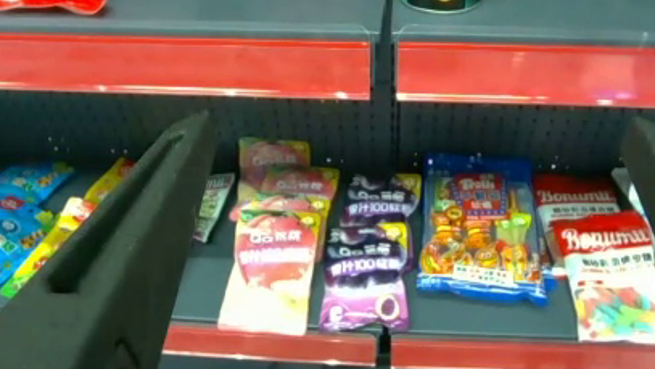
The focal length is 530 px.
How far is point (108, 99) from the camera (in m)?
0.820
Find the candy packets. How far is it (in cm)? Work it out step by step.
Location: (350, 253)
Edge pixels: (324, 277), (401, 277)
Span in pixels = 401 − 324 = 77 px
Physical span ≈ 9.9 cm
Depth = focal length × physical span / span in pixels = 530 × 9.9 / 77 = 68.1 cm
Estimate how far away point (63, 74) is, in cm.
39.2
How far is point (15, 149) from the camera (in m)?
0.898
